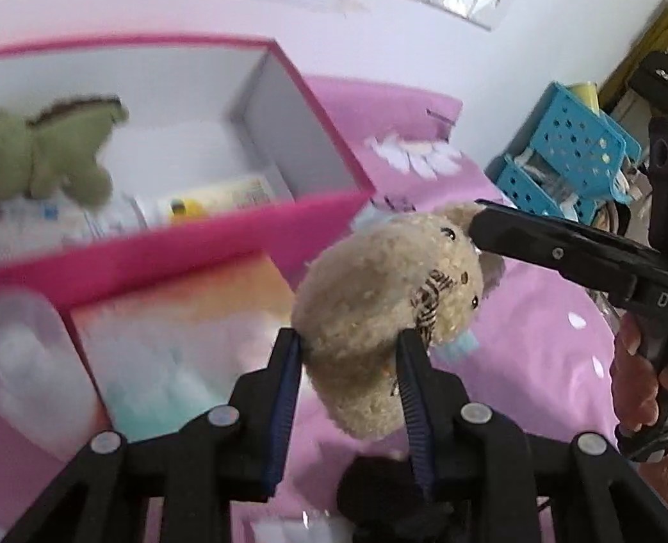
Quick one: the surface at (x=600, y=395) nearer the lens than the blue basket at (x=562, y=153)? yes
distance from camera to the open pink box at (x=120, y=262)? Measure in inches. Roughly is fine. Maybe 6 in.
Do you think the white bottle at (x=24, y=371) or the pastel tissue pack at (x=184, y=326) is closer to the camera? The white bottle is in front.
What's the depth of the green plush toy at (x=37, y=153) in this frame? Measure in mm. It's about 191 mm away.
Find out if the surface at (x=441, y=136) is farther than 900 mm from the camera no
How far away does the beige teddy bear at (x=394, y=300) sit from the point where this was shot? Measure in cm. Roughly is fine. Around 11 cm.
